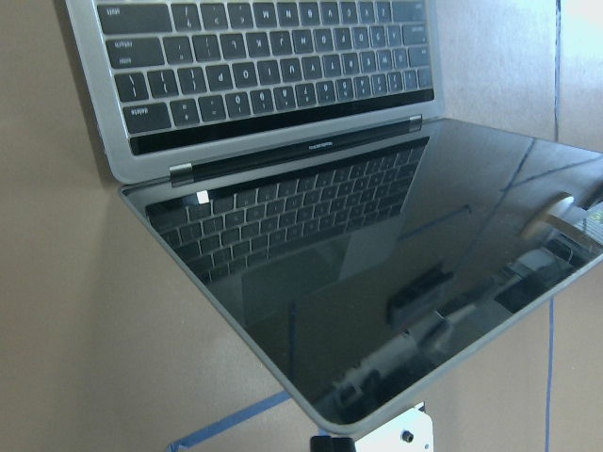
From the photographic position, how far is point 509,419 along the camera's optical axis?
564 mm

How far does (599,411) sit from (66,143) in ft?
2.844

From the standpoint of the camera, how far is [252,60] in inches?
11.82

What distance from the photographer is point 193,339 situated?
1.013ft

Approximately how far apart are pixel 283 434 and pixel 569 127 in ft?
1.708

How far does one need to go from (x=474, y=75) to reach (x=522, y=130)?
11.0 centimetres

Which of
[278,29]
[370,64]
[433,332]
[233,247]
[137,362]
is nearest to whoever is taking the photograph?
[433,332]

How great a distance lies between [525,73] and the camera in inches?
19.76

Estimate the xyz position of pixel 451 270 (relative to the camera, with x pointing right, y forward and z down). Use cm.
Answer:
(6.8, 19.8, 1.9)

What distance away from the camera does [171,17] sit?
267 mm

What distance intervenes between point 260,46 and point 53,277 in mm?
199

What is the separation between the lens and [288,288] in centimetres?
18.9

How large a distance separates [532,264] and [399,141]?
0.583 ft

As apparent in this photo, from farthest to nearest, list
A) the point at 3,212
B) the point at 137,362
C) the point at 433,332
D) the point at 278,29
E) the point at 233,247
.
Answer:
the point at 278,29
the point at 137,362
the point at 3,212
the point at 233,247
the point at 433,332

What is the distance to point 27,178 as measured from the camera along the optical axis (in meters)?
0.242

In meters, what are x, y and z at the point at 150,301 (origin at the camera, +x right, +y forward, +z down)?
(-0.100, 0.288, 0.048)

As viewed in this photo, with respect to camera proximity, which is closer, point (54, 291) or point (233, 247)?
point (233, 247)

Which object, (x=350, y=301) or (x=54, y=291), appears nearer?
(x=350, y=301)

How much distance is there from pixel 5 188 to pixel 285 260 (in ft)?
0.525

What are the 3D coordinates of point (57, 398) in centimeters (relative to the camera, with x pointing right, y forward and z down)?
(-14.8, 26.3, 10.3)

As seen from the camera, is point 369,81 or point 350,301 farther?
point 369,81

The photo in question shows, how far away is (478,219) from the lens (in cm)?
23.7

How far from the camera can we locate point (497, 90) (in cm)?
47.5
